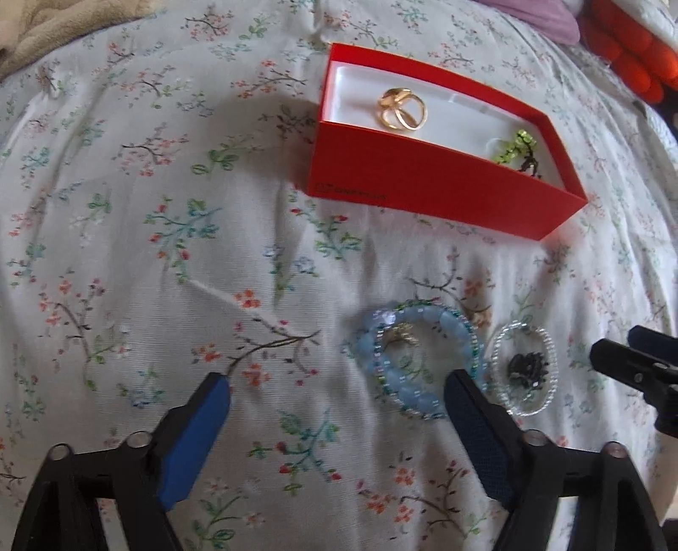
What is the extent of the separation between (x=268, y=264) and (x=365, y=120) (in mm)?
99

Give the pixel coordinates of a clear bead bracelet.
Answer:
(554, 368)

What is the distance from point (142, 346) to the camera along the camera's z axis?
129mm

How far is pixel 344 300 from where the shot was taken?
0.159 metres

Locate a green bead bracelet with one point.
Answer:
[515, 148]

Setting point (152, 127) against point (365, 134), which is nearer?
point (365, 134)

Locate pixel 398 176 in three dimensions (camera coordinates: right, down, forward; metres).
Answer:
(0.032, -0.058, 0.160)

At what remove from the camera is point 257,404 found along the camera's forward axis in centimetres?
13.2

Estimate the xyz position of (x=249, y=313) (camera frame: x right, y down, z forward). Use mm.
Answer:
(-43, 14, 145)

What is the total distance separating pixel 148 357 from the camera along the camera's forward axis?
0.128 meters

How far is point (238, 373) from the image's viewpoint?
0.444ft

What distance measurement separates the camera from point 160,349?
0.131m

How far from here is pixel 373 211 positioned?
0.599ft

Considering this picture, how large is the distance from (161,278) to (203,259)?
2.5 centimetres

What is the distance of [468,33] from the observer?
0.908 feet

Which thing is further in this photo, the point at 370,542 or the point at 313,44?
the point at 313,44

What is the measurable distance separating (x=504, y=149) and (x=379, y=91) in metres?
0.096

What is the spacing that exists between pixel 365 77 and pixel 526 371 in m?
0.214

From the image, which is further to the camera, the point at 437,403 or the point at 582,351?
the point at 582,351

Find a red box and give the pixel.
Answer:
(423, 187)
